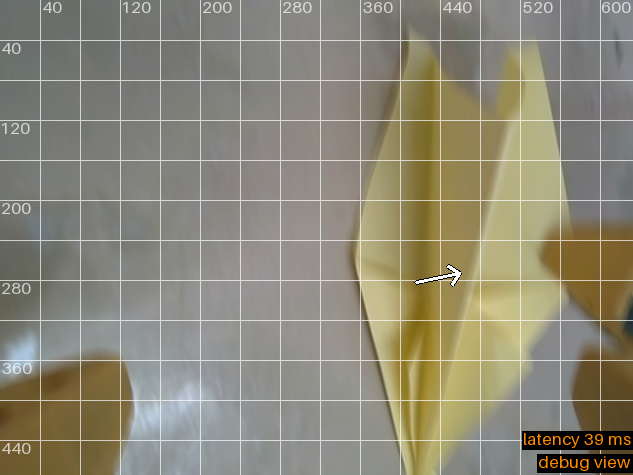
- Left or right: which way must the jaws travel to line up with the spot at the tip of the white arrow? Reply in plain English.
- Right, I think.
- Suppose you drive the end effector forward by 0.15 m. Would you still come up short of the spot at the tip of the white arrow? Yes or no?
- no
